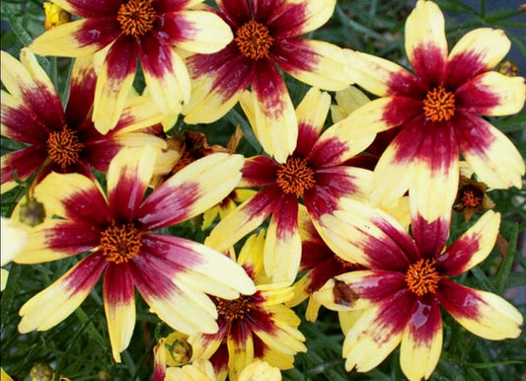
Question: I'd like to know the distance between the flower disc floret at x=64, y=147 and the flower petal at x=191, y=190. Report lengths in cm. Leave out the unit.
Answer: 2.9

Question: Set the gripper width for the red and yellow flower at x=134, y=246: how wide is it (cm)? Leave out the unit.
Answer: 4.5

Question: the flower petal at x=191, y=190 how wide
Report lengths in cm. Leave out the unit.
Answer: 0.9

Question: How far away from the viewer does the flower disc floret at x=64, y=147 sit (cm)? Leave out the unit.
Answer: 21.9

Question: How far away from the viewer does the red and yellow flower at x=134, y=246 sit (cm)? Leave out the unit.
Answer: 21.4

